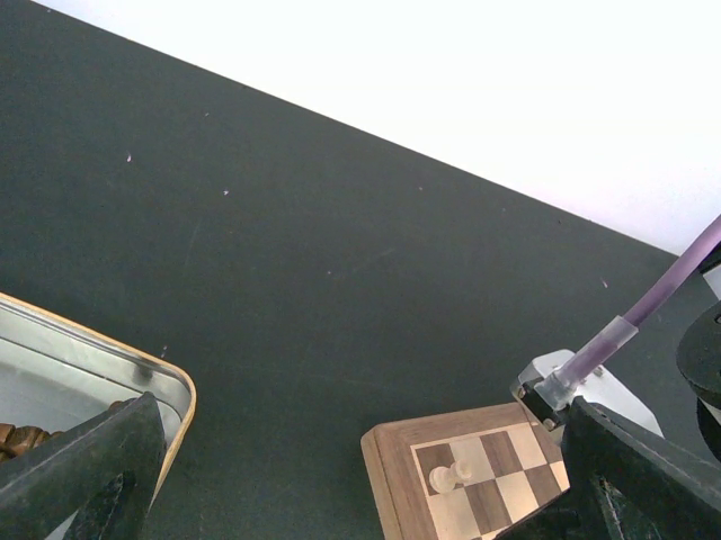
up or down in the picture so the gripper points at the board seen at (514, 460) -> down
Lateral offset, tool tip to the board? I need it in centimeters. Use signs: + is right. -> +11.3
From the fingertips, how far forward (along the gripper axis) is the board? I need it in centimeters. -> 16.9
